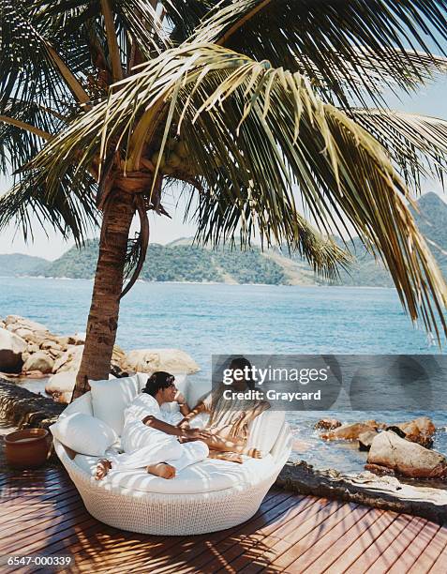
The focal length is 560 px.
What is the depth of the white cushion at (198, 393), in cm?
385.1
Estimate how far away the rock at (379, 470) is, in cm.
649.6
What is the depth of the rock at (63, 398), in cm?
917.2
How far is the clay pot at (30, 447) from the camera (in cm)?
360.7
